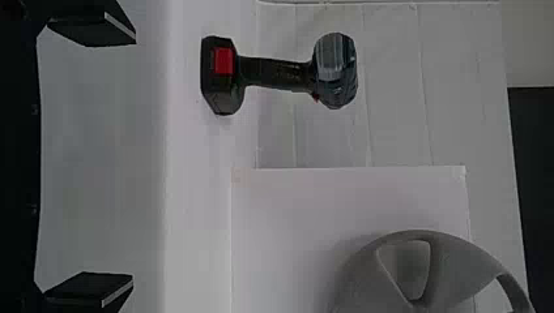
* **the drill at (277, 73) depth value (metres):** 0.30
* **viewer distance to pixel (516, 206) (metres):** 1.05
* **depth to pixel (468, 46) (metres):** 1.11
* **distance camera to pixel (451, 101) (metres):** 1.09
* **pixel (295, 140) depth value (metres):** 1.07
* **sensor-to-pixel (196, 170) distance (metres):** 0.27
